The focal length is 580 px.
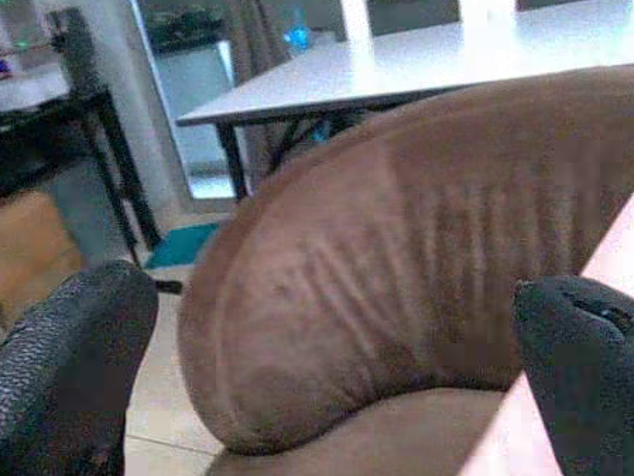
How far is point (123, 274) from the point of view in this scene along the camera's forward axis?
9.0cm

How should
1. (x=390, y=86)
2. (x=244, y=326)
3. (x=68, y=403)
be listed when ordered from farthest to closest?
(x=390, y=86) > (x=244, y=326) > (x=68, y=403)

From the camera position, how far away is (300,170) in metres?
0.756

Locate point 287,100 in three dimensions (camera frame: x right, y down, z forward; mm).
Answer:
(-51, -230, 971)

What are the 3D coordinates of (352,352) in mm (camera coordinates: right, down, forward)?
(44, 146, 730)

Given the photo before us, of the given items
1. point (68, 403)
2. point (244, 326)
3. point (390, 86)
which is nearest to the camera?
point (68, 403)

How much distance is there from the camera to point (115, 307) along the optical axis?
0.268 ft

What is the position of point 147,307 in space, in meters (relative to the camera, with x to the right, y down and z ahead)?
(-0.029, 0.012, 0.096)

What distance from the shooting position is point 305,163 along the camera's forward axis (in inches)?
30.10

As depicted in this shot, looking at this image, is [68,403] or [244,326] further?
[244,326]

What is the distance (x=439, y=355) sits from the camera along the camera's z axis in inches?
29.42

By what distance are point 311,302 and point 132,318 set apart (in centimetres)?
61.7

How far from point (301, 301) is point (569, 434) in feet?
2.014

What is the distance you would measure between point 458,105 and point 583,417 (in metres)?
0.703

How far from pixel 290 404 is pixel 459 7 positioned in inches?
41.43

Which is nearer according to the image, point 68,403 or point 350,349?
point 68,403

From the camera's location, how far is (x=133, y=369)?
0.088 metres

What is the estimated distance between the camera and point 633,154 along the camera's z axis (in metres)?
0.626

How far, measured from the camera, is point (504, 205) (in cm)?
68.4

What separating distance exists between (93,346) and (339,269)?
2.110ft

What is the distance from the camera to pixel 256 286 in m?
0.679

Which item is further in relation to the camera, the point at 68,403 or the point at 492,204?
the point at 492,204

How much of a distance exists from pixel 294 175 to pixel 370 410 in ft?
1.066
